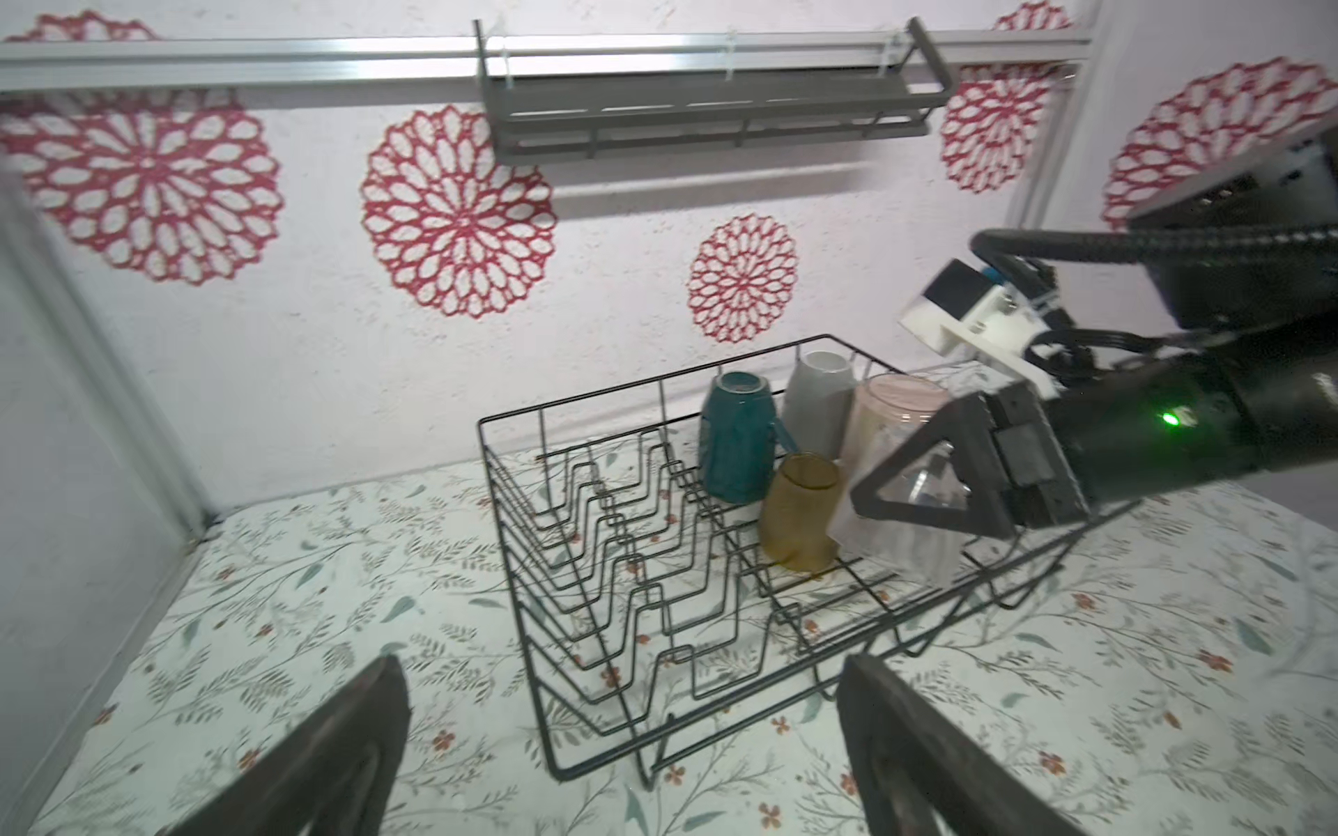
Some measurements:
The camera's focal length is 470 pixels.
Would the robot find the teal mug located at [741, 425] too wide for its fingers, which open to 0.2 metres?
Nope.

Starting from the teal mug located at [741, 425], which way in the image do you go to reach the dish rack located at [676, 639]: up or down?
Down.

